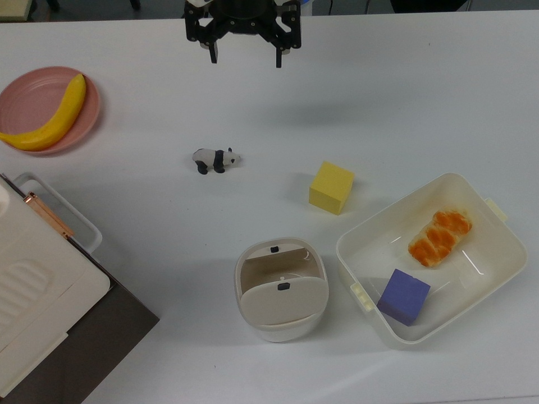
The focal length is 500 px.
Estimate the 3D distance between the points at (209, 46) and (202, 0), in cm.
15.9
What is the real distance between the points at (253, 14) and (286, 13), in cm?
5.3
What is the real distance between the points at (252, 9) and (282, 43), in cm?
9.0
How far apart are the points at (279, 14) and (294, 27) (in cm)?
2.3
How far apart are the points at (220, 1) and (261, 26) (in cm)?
7.1
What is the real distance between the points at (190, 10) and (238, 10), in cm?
7.4
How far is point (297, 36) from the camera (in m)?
0.651
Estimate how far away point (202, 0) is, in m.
0.517
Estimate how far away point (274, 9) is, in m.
0.625
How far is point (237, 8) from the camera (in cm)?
57.6
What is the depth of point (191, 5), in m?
0.611
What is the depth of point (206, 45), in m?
0.668
